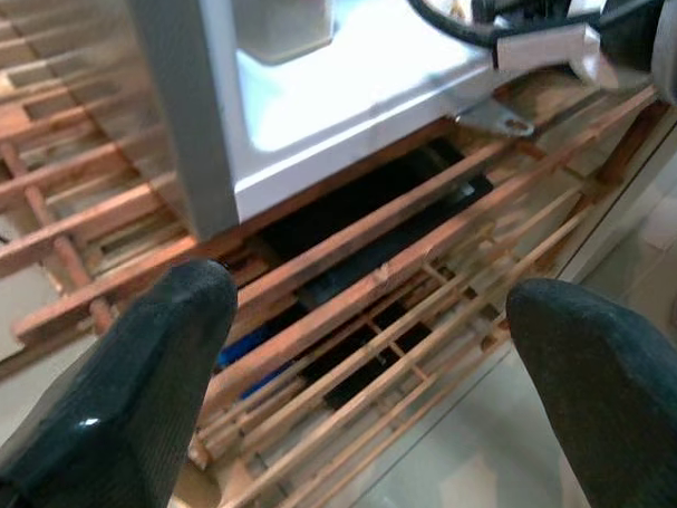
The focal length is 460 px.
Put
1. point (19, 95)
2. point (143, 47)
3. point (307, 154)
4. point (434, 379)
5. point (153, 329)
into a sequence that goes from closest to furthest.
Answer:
point (153, 329), point (143, 47), point (307, 154), point (19, 95), point (434, 379)

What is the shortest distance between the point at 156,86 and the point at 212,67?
2.1 cm

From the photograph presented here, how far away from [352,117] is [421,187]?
0.056 m

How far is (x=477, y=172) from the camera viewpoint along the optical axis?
0.274 m

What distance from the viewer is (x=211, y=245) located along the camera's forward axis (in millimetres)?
213

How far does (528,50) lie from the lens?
18.9cm

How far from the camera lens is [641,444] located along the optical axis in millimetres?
62

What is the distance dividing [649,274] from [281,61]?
1027 mm

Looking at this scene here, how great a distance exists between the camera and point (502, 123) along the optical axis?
28.2 centimetres

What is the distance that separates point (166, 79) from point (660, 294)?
1093 mm

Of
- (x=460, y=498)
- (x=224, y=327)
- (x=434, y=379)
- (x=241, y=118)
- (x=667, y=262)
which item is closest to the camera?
(x=224, y=327)

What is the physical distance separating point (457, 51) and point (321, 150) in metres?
0.119

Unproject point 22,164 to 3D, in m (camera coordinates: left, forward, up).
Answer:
(0.174, 0.244, 0.049)

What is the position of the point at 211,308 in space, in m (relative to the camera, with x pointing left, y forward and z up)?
(0.025, 0.087, -0.011)

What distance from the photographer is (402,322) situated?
1.303ft

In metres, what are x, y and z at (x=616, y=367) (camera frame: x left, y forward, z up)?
(-0.041, 0.066, -0.017)

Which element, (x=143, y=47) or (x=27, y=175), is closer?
(x=143, y=47)

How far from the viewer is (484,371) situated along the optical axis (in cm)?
82.9

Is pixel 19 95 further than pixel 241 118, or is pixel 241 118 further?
pixel 19 95

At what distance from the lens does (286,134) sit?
21.0 centimetres

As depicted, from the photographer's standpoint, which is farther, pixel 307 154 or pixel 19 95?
pixel 19 95

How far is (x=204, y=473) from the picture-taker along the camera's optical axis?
27.3 cm

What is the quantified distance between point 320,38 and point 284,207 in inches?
4.09
